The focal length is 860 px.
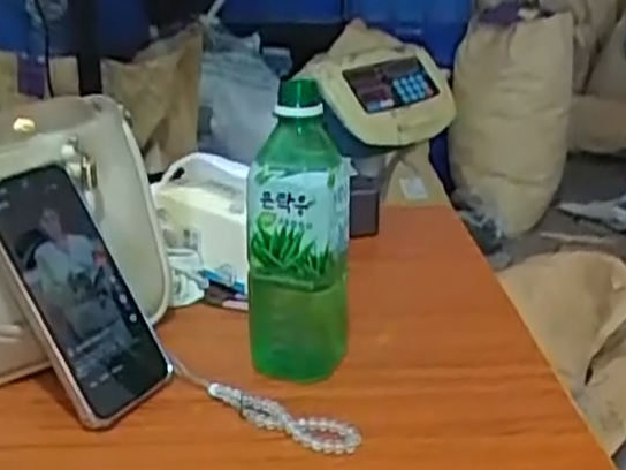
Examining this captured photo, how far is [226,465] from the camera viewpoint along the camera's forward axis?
1.651 ft

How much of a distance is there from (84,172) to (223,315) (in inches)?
6.73

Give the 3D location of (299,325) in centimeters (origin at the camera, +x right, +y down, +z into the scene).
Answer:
(-0.9, 6.1, 57.9)

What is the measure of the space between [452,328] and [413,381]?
0.08 metres

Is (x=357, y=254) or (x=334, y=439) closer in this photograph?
(x=334, y=439)

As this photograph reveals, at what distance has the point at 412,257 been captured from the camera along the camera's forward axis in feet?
2.61

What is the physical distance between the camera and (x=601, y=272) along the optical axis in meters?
1.38

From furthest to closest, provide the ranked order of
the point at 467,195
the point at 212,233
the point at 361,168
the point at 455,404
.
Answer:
the point at 467,195
the point at 361,168
the point at 212,233
the point at 455,404

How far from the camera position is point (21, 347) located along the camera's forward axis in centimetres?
55.9

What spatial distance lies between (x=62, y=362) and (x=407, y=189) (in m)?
1.52

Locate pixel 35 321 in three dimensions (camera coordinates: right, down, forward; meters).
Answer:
(-0.174, 0.054, 0.534)

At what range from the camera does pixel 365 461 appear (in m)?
0.51

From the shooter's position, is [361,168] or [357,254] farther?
[361,168]

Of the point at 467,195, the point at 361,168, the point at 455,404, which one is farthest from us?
the point at 467,195

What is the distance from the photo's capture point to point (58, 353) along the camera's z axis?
534 mm

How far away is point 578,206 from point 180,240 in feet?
6.37

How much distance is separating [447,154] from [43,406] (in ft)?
5.43

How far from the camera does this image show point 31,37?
1.57 m

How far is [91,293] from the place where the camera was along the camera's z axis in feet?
1.84

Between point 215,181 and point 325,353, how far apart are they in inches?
8.14

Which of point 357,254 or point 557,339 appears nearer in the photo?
point 357,254

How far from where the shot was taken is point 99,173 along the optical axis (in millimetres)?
590

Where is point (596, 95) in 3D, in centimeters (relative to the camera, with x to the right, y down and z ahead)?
(88.6, -43.7, 269.9)
